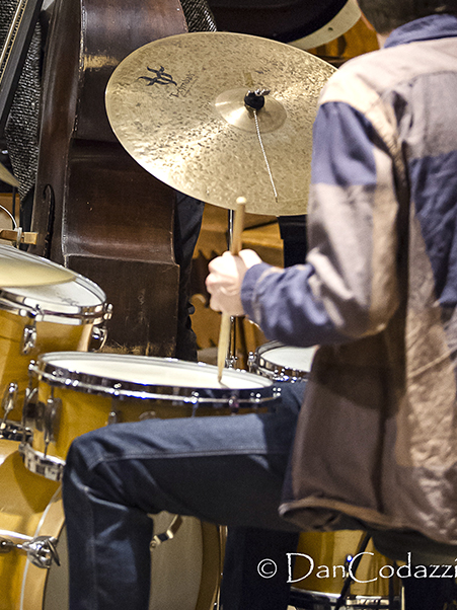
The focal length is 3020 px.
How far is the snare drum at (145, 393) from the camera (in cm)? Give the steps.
Opposite edges: (24, 464), (270, 381)
Real size ≈ 36.8 cm
Size in pixels = √((270 − 24)² + (464 − 381)²) = 260 px
Distance from the camera = focal length × real size ÷ size in pixels = 3020 × 36.8 ÷ 260 = 427.4 cm
